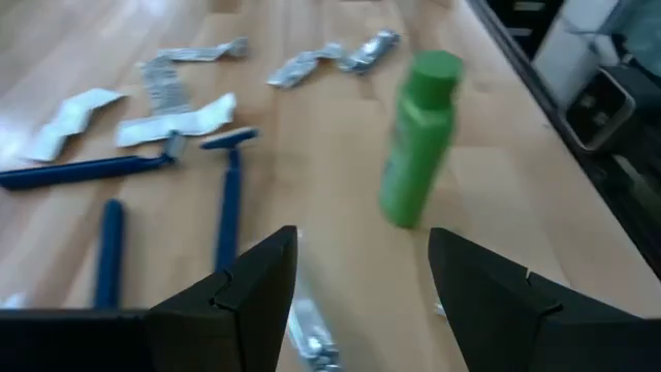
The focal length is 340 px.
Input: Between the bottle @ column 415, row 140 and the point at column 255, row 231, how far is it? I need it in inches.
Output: 4.1
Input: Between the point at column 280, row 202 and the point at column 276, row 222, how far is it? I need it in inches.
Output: 0.6
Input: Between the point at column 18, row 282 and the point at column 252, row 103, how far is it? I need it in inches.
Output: 7.3
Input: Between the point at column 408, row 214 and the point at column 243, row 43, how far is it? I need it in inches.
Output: 9.5
